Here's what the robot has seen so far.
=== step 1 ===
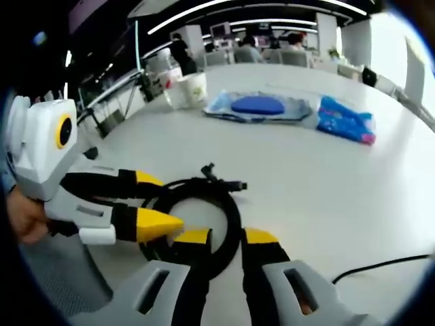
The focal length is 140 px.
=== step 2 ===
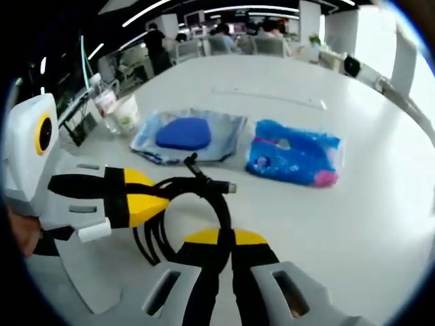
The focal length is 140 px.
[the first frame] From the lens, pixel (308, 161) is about 0.164 m away.
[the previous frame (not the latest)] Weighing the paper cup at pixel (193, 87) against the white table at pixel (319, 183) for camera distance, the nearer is the white table.
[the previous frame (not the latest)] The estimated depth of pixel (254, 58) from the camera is 1.673 m.
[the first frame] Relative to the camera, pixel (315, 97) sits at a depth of 0.306 m.
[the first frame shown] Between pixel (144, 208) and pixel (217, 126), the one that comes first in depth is pixel (144, 208).
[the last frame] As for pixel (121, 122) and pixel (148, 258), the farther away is pixel (121, 122).
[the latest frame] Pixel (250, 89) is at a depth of 0.337 m.
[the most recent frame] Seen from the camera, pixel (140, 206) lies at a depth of 0.103 m.
